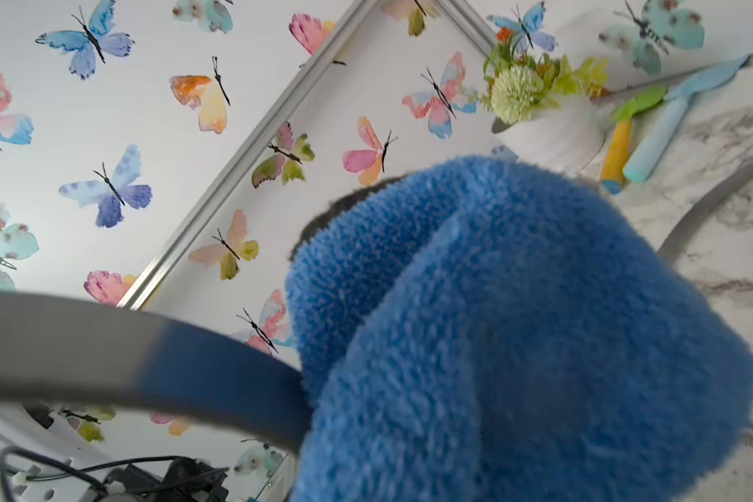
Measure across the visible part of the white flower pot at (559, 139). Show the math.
True size ≈ 11.7 cm
Edge pixels: (513, 152), (600, 127)
Size in pixels = √((600 - 513)² + (152 - 127)²) = 91 px
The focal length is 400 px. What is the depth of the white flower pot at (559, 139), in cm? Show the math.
Depth = focal length · true size / size in pixels = 400 · 11.7 / 91 = 51.4 cm
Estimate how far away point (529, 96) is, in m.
0.490
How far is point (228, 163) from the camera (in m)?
0.681
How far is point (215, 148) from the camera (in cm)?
72.5
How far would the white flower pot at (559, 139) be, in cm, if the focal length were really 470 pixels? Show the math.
Depth = focal length · true size / size in pixels = 470 · 11.7 / 91 = 60.4 cm
